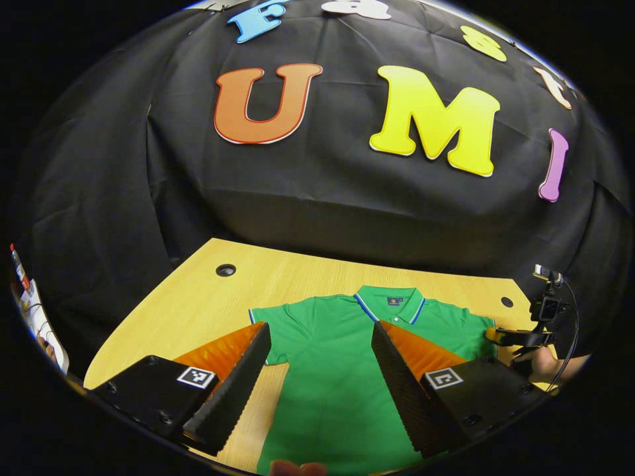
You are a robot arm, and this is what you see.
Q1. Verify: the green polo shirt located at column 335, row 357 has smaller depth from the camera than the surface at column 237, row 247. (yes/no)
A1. Yes

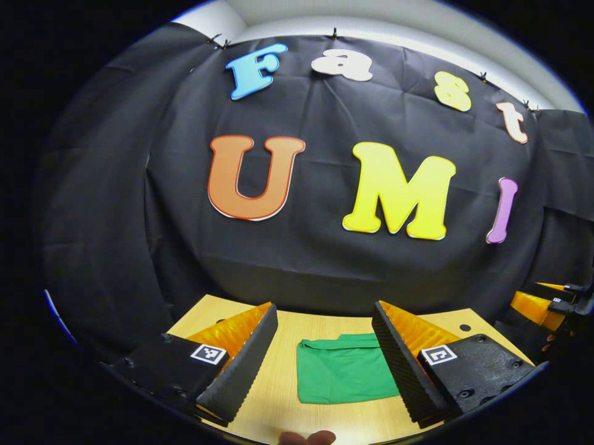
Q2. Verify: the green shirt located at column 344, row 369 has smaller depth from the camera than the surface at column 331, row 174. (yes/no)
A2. Yes

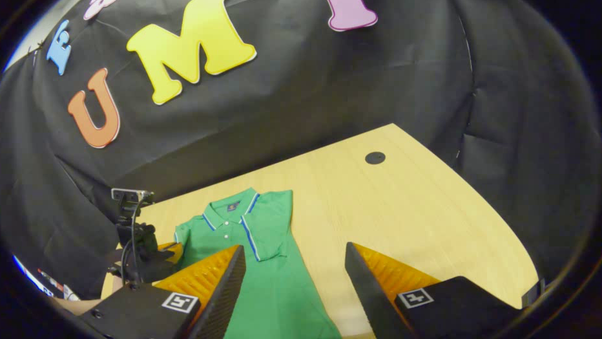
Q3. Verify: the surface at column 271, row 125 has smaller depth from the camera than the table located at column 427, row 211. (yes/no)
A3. No

